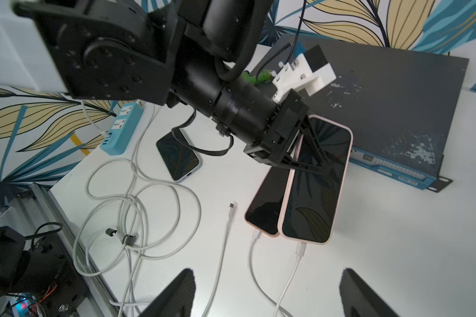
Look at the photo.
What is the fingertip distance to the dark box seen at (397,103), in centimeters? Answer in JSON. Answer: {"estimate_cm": 41.1}
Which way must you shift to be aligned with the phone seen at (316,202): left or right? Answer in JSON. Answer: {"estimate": "right"}
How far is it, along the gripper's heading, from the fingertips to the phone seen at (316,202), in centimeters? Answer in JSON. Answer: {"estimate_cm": 14.3}
